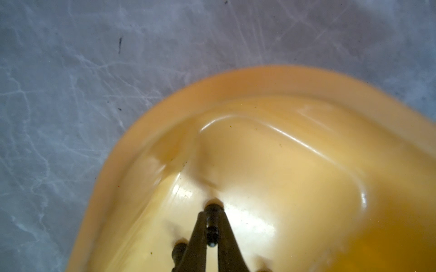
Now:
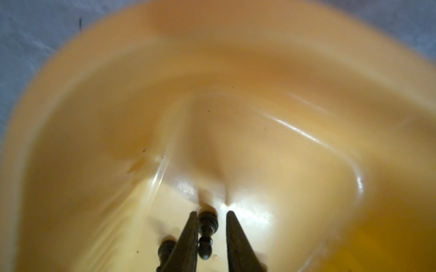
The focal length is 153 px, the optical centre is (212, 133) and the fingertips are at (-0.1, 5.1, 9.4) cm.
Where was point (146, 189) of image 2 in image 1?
[166, 194]
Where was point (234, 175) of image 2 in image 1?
[248, 184]
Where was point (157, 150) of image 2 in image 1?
[181, 159]
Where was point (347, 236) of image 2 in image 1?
[350, 247]
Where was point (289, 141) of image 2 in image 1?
[301, 157]
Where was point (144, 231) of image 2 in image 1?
[159, 233]
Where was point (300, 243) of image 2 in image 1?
[306, 252]
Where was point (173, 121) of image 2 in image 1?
[197, 133]
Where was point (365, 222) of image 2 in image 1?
[367, 234]
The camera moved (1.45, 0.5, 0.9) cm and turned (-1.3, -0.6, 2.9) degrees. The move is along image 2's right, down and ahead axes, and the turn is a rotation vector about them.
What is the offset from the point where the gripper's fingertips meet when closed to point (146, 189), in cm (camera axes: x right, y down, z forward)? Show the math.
Same point in image 1: (166, 194)
Lens distortion: small
Corrected for the turn = (166, 194) rotated by (1.3, 0.6, -2.9) degrees = (171, 192)
Parallax in x = 171 - 146 = 25 px
Pixels from centre = 171 - 212 = -41 px
Depth = (focal length × move right - pixels from centre × move ahead) / parallax = (153 × 1.45 - (-41) × 0.9) / 25 = (221.85 - (-36.9)) / 25 = 258.75 / 25 = 10.3 cm
Right of the camera ≈ -4.5 cm
Down from the camera ≈ 3.6 cm
From the fingertips = (right, down, depth) - fingertips = (-4.5, 3.6, 10.3) - (-0.1, 5.1, 9.4) = (-4.4, -1.5, 0.9) cm
Is that point where the fingertips would close? no
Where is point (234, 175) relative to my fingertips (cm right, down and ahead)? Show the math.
Same point in image 1: (248, 184)
Lens distortion: small
Corrected for the turn = (248, 184) rotated by (1.3, 0.6, -2.9) degrees = (252, 178)
Parallax in x = 252 - 234 = 18 px
Pixels from centre = 252 - 212 = 40 px
Depth = (focal length × move right - pixels from centre × move ahead) / parallax = (153 × 1.45 - 40 × 0.9) / 18 = (221.85 - 36) / 18 = 185.85 / 18 = 10.3 cm
Right of the camera = (x - centre x) × depth / focal length = (234 - 212) × 10.3 / 153 = 1.5 cm
Down from the camera = (y - centre y) × depth / focal length = (175 - 133) × 10.3 / 153 = 2.8 cm
From the fingertips = (right, down, depth) - fingertips = (1.5, 2.8, 10.3) - (-0.1, 5.1, 9.4) = (1.6, -2.3, 0.9) cm
Is that point where the fingertips would close? no
